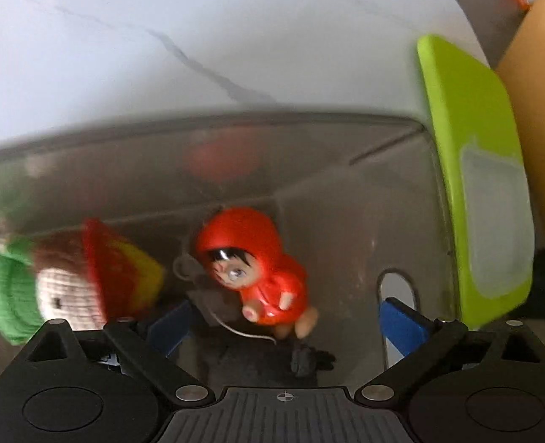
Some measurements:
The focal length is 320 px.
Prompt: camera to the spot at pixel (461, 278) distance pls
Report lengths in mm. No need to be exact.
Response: 276

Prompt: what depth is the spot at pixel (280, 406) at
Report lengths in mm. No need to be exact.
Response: 59

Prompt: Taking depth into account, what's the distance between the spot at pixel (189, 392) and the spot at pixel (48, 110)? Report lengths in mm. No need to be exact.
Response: 216

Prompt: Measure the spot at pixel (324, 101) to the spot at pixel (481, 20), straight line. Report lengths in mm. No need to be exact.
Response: 1853

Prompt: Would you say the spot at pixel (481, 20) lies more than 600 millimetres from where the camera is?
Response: Yep

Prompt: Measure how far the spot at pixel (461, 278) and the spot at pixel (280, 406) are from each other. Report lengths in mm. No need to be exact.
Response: 289

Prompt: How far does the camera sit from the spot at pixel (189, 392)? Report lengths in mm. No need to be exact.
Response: 61

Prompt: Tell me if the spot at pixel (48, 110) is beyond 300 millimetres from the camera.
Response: Nope

